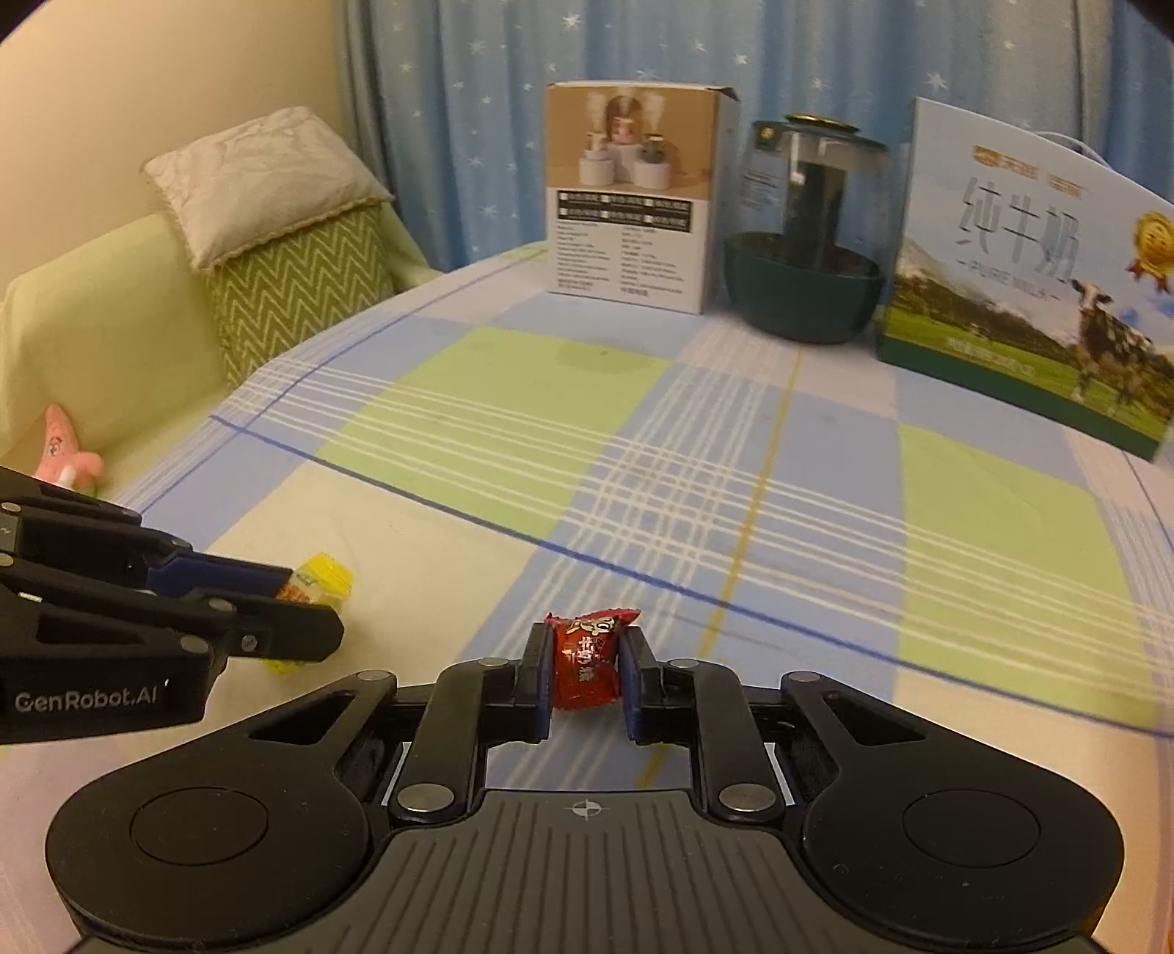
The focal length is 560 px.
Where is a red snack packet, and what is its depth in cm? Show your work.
Pixel: (585, 641)
Edges: (592, 613), (600, 705)
Size in the image = √((600 - 592)² + (705 - 613)²) = 92 px
Real size ≈ 2.3 cm
Distance = focal length × real size / size in the image = 560 × 2.3 / 92 = 14.0 cm
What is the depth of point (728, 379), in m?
0.323
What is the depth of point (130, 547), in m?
0.130
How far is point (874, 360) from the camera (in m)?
0.352
